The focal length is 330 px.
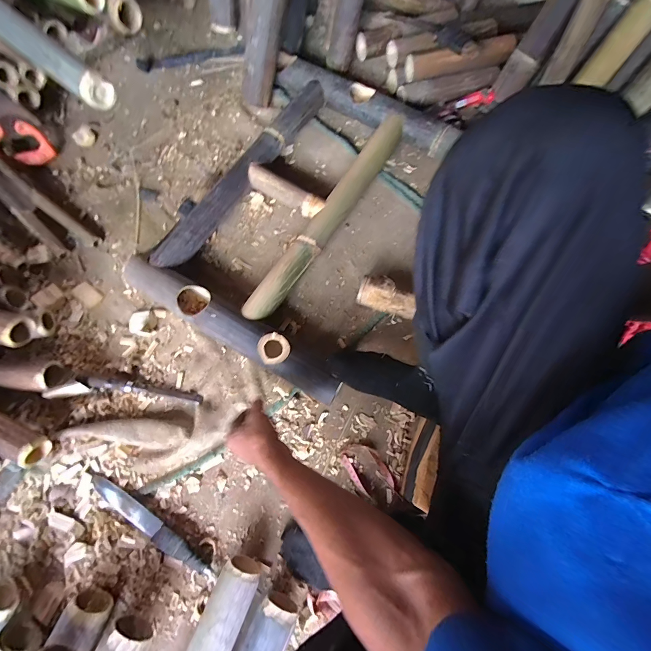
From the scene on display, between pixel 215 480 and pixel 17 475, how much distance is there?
13.52 inches

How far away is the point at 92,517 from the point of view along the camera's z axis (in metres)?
0.59

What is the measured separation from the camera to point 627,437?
0.602ft

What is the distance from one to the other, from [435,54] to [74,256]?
3.072ft

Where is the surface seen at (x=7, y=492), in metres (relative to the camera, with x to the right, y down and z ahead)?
(-0.578, 0.303, 0.608)

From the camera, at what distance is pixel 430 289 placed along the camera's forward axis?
30.5 cm

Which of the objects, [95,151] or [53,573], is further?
[95,151]

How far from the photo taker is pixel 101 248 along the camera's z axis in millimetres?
754

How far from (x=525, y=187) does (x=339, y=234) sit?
59.4 centimetres

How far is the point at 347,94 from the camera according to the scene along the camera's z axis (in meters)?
0.81

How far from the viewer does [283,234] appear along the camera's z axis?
771 mm

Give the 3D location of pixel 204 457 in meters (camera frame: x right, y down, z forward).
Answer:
(-0.227, 0.247, 0.628)

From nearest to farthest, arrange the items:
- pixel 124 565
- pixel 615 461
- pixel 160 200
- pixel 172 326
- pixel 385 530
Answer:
pixel 615 461 → pixel 385 530 → pixel 124 565 → pixel 172 326 → pixel 160 200

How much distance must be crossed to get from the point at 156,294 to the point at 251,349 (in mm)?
219

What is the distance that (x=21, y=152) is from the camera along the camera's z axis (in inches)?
30.91

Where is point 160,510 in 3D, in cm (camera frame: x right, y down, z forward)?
(-29.4, 33.0, 59.6)

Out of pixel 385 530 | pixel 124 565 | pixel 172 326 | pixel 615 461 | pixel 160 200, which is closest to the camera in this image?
pixel 615 461

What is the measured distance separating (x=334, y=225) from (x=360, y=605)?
0.66m

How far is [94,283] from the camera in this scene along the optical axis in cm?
73.2

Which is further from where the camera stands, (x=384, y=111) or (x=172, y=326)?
(x=384, y=111)

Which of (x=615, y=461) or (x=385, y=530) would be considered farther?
(x=385, y=530)

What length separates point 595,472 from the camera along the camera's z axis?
18.9cm

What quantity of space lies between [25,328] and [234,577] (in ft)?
1.84
